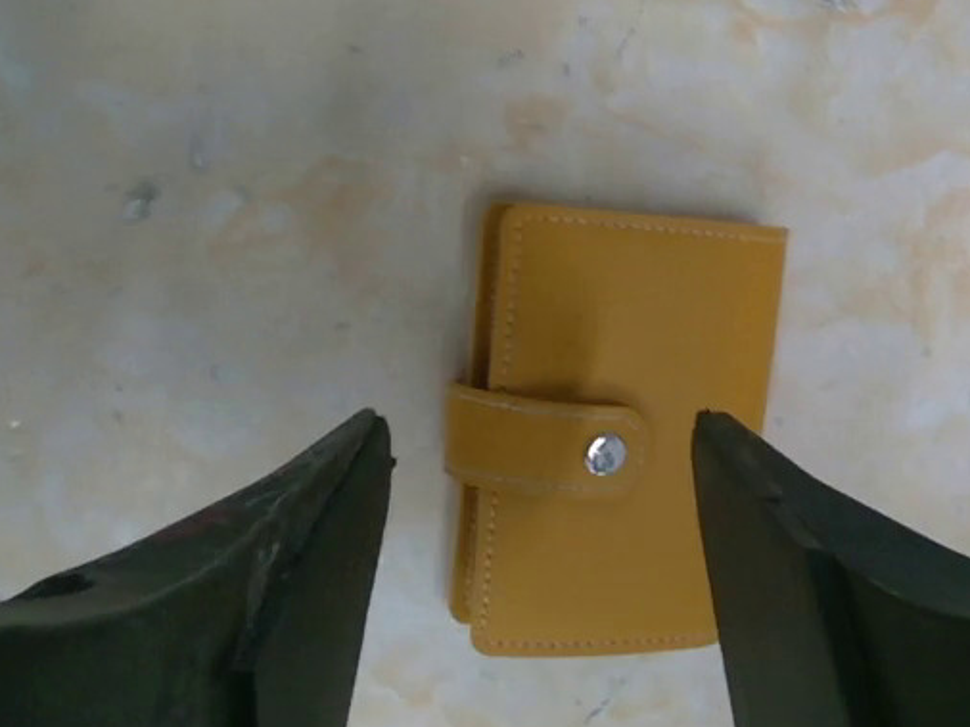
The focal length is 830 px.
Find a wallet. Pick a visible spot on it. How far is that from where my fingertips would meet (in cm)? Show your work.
Where the fingertips would meet: pixel (545, 427), depth ≈ 14.9 cm
Wallet: pixel (625, 298), depth ≈ 18.7 cm
Forward = object depth - fingertip depth = 18.7 - 14.9 = 3.8 cm
Right of the fingertips ≈ 1.7 cm
Down from the fingertips ≈ -2.4 cm
Distance = sqrt(forward^2 + right^2 + down^2) = sqrt(3.8^2 + 1.7^2 + (-2.4)^2) = 4.8 cm
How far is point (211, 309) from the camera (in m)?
0.180
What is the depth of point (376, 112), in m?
0.183
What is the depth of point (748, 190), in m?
0.213
